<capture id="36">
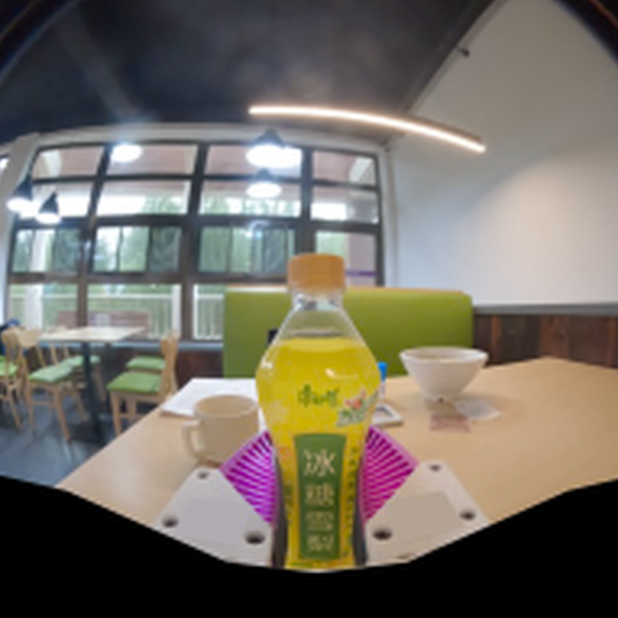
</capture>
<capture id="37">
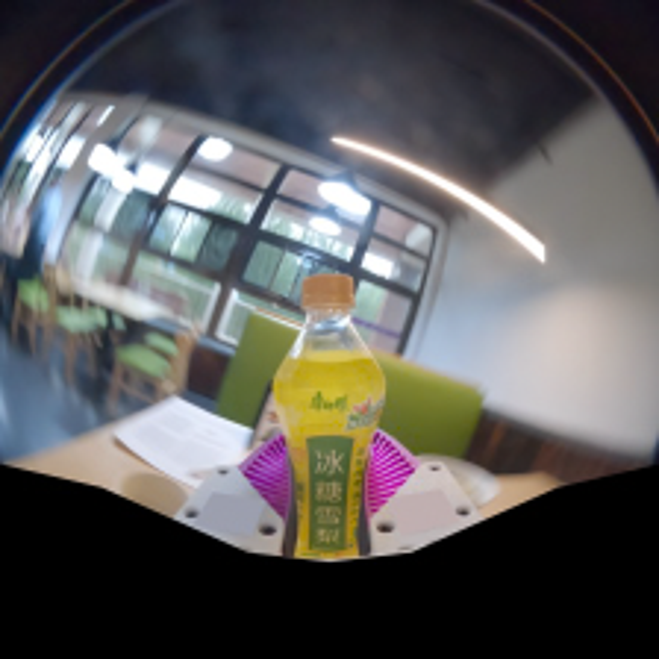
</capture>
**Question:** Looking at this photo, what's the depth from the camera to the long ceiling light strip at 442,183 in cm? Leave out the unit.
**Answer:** 93

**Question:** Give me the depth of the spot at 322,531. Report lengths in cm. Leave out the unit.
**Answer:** 10

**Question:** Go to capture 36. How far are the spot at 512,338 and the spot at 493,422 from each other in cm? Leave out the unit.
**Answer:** 98

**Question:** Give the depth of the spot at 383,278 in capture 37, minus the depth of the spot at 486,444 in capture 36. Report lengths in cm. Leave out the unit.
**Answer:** 268

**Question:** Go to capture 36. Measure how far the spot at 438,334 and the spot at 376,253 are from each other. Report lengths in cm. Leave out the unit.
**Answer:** 200

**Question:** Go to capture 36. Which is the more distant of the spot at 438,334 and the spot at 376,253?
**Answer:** spot at 376,253

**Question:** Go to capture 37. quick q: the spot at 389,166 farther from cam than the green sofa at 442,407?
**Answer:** yes

